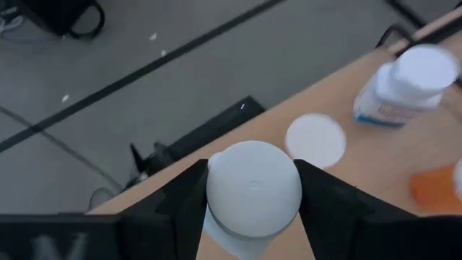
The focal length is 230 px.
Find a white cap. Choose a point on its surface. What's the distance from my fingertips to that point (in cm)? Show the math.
Where the fingertips would meet: at (254, 172), depth ≈ 11.0 cm
White cap: at (254, 183), depth ≈ 9.0 cm
Forward = object depth − fingertip depth = 9.0 − 11.0 = -2.0 cm
Right of the fingertips ≈ -0.2 cm
Down from the fingertips ≈ 0.1 cm
Distance = √(forward² + right² + down²) = √((-2.0)² + (-0.2)² + 0.1²) = 2.0 cm
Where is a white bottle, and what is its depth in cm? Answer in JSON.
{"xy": [401, 93], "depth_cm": 18.2}
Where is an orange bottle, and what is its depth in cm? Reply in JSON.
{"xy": [435, 184], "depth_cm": 20.4}
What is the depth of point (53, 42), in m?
1.747
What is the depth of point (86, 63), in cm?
163.3
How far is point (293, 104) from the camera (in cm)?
26.3
